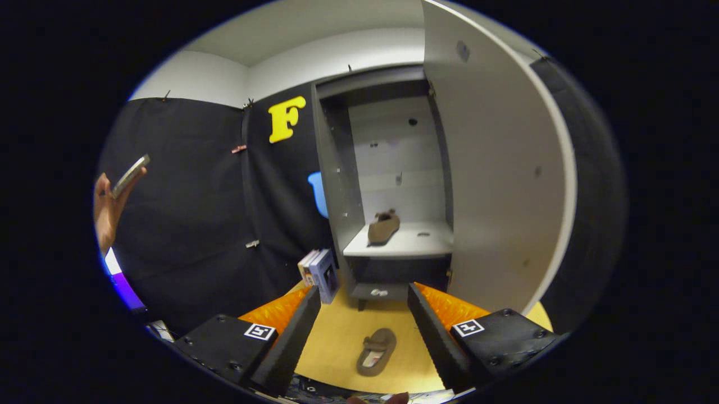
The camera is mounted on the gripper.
* **lens-to-pale shelf at [418, 241] distance:** 54.9 centimetres
* **depth of the surface at [445, 244]:** 49.4 centimetres
* **less depth (the surface at [314, 85] vs the surface at [275, 235]):** the surface at [314, 85]
* **measured depth of the surface at [311, 186]:** 93.8 centimetres
* **the surface at [435, 155] camera range:** 64.0 centimetres
* **depth of the surface at [362, 173]:** 73.7 centimetres
* **the surface at [446, 186] z-depth:** 65.9 centimetres
